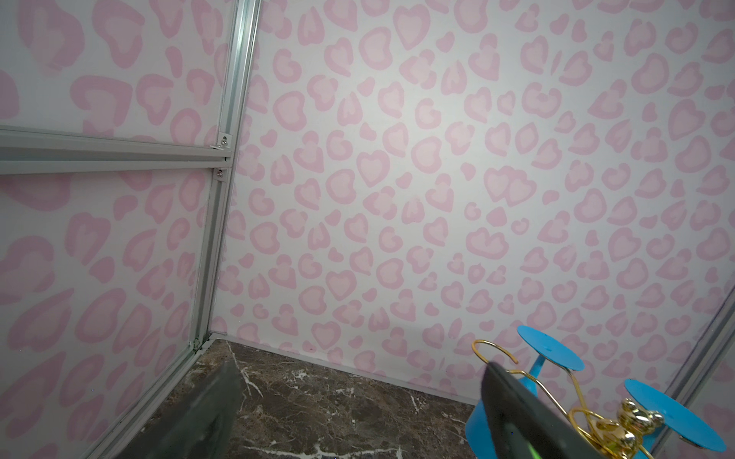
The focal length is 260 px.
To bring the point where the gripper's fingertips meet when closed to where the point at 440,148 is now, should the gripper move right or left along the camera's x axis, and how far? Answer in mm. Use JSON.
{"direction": "right", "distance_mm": 179}

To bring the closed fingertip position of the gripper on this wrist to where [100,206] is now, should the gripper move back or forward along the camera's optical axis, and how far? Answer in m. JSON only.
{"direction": "forward", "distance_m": 0.222}

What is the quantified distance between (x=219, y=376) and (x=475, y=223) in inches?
23.48

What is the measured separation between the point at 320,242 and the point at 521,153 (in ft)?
1.576

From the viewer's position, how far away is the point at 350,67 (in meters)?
0.518

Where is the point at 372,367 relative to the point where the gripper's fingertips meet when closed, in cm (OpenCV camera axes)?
(3.9, 27.9, 56.5)

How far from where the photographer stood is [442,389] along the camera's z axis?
0.672 m

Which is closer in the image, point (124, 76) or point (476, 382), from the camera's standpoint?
point (124, 76)

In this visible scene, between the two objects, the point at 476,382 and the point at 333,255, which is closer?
the point at 333,255

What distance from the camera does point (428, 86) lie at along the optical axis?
52.9cm

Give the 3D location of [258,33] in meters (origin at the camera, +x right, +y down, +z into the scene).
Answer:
(-0.193, -0.358, 0.499)

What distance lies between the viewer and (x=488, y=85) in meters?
0.530

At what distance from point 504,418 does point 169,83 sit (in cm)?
49.6

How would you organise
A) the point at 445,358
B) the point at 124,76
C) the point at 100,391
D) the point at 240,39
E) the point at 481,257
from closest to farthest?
the point at 124,76
the point at 100,391
the point at 240,39
the point at 481,257
the point at 445,358

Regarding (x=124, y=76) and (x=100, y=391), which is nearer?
(x=124, y=76)

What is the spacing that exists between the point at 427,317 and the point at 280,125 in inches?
21.03

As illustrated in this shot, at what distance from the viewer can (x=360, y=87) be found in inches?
20.74

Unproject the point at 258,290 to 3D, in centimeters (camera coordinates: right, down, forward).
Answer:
(-23.6, 13.6, 61.6)

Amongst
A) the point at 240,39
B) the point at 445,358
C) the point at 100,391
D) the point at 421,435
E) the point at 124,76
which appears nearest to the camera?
the point at 124,76

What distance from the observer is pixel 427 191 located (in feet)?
1.879

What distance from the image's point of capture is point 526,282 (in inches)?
24.22

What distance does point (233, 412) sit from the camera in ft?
0.297

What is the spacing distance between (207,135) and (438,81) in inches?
18.32

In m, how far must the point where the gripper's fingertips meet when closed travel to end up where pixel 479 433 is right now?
0.368

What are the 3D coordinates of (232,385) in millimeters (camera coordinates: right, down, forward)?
(-44, 51, 90)

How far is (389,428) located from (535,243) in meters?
0.497

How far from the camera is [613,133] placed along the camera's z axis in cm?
54.9
